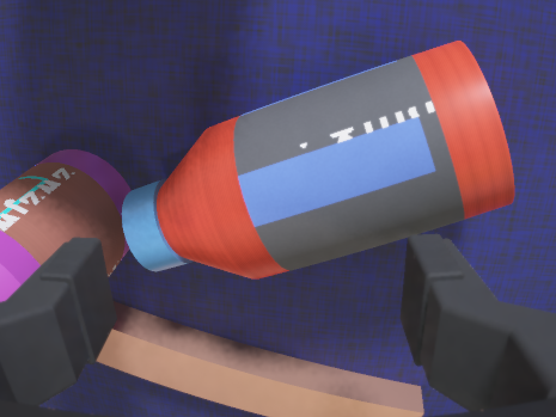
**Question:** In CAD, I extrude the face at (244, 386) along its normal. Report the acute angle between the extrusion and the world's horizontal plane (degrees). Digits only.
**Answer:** 90

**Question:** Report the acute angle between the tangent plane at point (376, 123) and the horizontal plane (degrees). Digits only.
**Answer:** 38

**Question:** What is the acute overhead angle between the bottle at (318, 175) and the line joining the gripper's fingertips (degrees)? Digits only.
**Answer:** 20

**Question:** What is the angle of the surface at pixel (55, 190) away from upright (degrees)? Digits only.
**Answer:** 0

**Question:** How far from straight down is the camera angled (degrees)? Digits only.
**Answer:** 28

